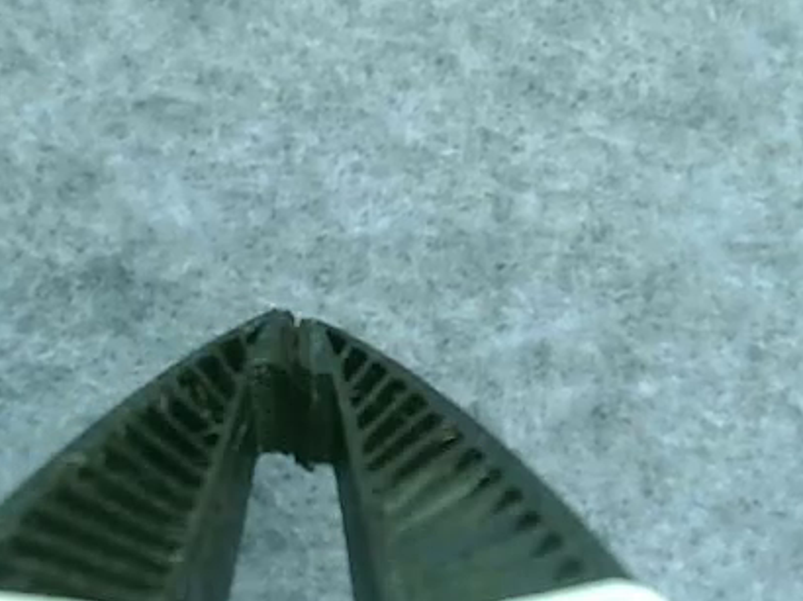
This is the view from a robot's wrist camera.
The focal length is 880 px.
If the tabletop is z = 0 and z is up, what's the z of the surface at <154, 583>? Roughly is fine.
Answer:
approx. 49 millimeters
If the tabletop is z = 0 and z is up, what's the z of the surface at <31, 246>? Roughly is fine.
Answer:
approx. 0 millimeters
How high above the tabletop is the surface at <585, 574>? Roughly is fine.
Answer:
approx. 56 millimeters
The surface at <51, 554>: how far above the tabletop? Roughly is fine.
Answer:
approx. 47 millimeters
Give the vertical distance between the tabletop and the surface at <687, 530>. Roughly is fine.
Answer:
approx. 0 millimeters
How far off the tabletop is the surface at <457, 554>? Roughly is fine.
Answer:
approx. 51 millimeters
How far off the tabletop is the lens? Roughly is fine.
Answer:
approx. 135 millimeters
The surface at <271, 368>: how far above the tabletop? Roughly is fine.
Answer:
approx. 22 millimeters
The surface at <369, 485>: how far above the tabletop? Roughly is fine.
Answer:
approx. 43 millimeters
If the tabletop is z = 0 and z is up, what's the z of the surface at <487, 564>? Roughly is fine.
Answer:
approx. 53 millimeters
